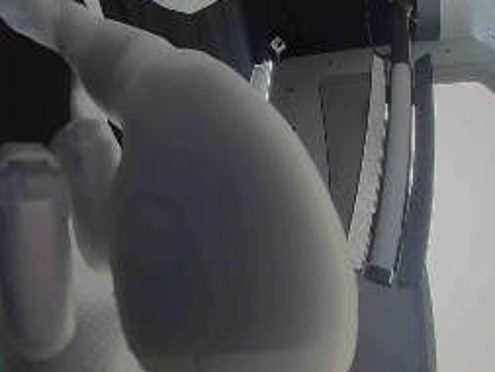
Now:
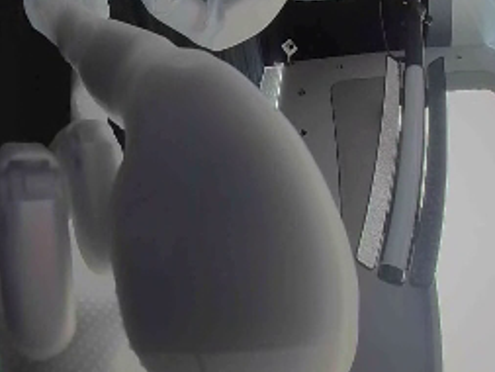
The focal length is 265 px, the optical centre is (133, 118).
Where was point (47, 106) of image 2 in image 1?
[31, 112]
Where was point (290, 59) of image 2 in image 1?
[279, 56]
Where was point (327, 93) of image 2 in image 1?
[316, 90]
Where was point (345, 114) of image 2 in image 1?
[334, 110]
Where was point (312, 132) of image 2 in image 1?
[301, 129]
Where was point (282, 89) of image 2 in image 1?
[271, 86]
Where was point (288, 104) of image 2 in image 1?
[278, 101]
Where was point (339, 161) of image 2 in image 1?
[329, 157]
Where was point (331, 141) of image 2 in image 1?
[321, 140]
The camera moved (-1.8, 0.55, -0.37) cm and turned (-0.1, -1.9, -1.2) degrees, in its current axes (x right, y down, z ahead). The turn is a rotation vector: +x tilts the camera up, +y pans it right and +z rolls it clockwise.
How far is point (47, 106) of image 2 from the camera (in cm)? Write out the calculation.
In image 1: (31, 112)
Lens distortion: small
Corrected for the turn = (31, 112) rotated by (0.1, 1.9, 1.2) degrees = (41, 110)
Parallax in x = 41 - 47 = -6 px, too small to triangulate
Depth by eye ≈ 60.9 cm
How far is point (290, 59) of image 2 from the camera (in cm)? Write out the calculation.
In image 1: (279, 56)
Lens distortion: too large to triangulate
Depth by eye ≈ 232.1 cm
